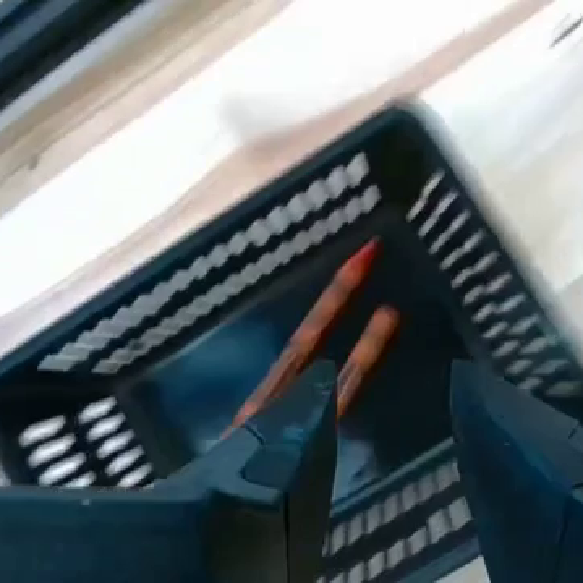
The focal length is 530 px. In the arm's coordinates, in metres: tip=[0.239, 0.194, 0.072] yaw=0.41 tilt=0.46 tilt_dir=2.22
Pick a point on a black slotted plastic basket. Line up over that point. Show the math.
Black slotted plastic basket: at (481, 282)
Where the gripper would land: (406, 369)
Offset right in the image ≈ 0.023 m
Offset up in the image ≈ 0.027 m
Image right, in the arm's axes = (cos(yaw), sin(yaw)) = (cos(0.41), sin(0.41)) = (0.917, 0.399)
Image up, in the arm's axes = (-sin(yaw), cos(yaw)) = (-0.399, 0.917)
Move = offset right × image right + offset up × image up = 0.023 × (0.917, 0.399) + 0.027 × (-0.399, 0.917) = (0.010, 0.034) m
New position = tip + move = (0.239, 0.194) + (0.010, 0.034) = (0.249, 0.228) m
Distance to move = √(0.010² + 0.034²) = 0.035 m
Lined up to begin with (within 0.02 m)? 0.035 ≥ 0.02, so no
